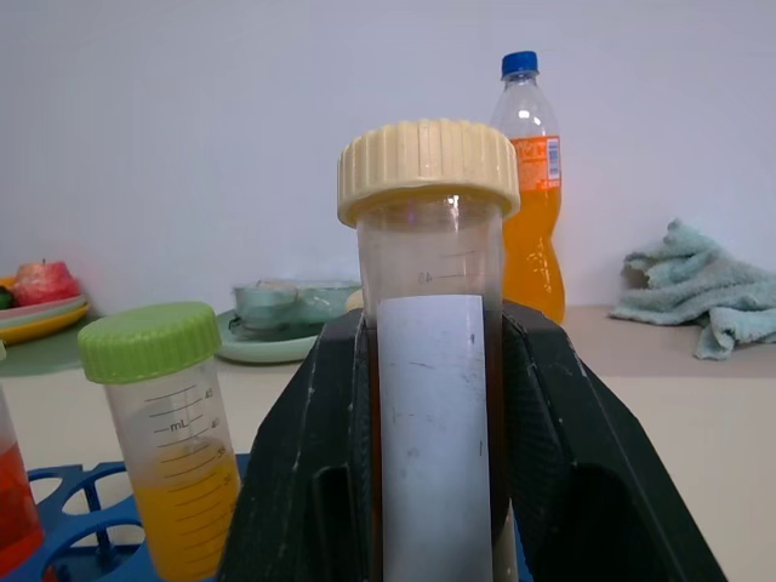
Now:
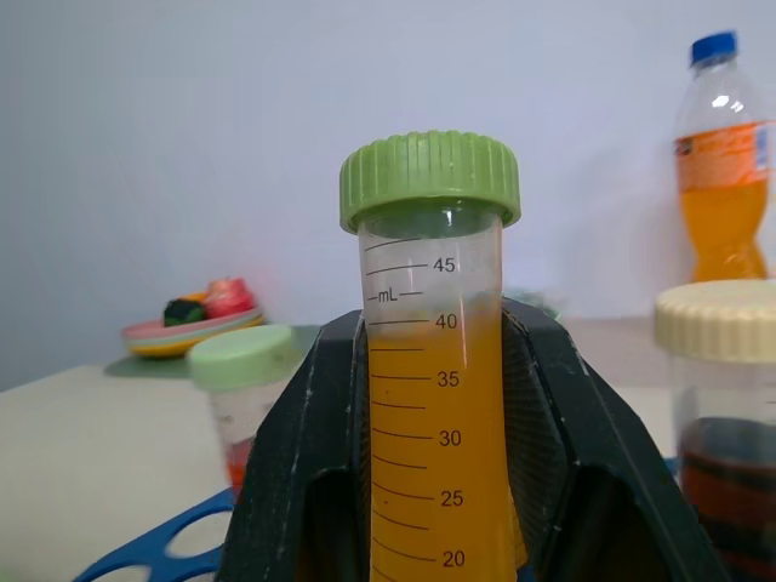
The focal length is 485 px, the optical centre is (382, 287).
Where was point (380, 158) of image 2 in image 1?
moved
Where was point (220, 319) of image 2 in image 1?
[32, 307]
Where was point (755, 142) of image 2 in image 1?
[548, 153]
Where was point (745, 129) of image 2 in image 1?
[540, 140]
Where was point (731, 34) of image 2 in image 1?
[534, 54]
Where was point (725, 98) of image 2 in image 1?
[527, 111]
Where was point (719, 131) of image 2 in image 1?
[521, 140]
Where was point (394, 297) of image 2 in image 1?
moved
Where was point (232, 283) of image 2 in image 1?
[48, 267]
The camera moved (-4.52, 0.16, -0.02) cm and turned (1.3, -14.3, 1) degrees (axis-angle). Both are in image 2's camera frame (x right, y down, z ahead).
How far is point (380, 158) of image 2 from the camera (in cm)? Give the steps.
Same point in image 1: it moved, so can't triangulate
Estimated depth ≈ 8.0 cm
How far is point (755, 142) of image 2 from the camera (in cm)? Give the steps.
Same point in image 1: (548, 153)
Lens distortion: small
With the camera's turn undone = (548, 153) rotated by (-1.3, 14.3, -1) degrees = (695, 144)
Disparity in x = 695 - 755 = -60 px
Pixels from centre = 695 - 382 = 313 px
Depth = (focal length * move right - pixels from centre * move ahead) / disparity = (485 * (-4.52) - 313 * (-0.02)) / (-60) = (-2192.2 - (-6.26)) / (-60) = -2185.94 / (-60) = 36.4 cm
